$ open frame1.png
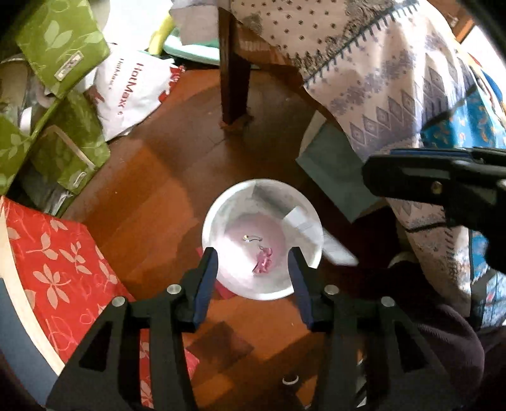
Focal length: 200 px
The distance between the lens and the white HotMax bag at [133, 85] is 0.407 m.
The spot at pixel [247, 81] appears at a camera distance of 0.396 m.
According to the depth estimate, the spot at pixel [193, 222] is 0.466 m from the camera.
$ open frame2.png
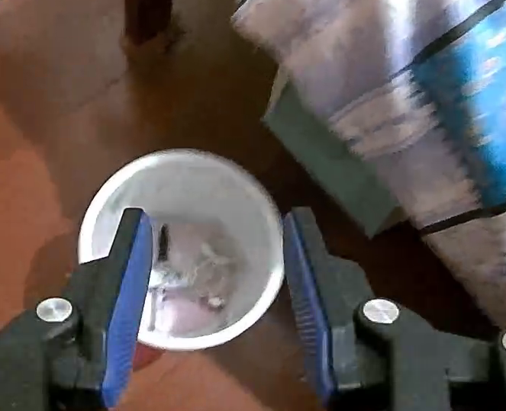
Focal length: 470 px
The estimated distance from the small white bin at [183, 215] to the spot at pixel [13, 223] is 0.234 m.
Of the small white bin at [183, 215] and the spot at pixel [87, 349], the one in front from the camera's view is the spot at pixel [87, 349].
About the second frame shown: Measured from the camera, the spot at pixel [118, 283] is 0.091 m away.
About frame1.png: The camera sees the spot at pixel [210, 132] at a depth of 0.535 m.
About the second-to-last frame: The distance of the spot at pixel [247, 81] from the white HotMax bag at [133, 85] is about 0.345 m.
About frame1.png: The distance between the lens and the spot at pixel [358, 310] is 0.064 m.
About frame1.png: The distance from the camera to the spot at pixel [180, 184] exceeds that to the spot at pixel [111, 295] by 0.175 m.
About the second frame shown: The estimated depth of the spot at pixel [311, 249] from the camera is 0.102 m.
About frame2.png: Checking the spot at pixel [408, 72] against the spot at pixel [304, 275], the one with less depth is the spot at pixel [304, 275].
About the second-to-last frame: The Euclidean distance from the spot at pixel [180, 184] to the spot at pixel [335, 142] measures 0.396 m.
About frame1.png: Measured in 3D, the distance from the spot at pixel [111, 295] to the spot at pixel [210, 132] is 0.511 m.
